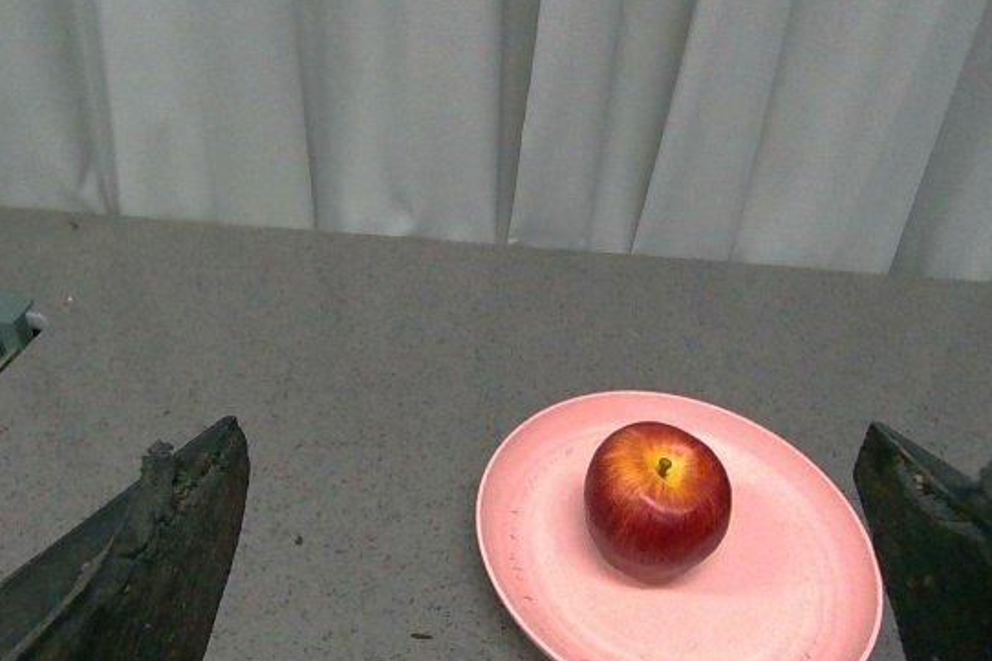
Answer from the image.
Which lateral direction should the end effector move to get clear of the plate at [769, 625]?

left

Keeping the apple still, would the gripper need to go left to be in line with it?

no

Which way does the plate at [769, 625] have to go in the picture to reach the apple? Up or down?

up

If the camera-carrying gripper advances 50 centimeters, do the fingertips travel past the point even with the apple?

yes

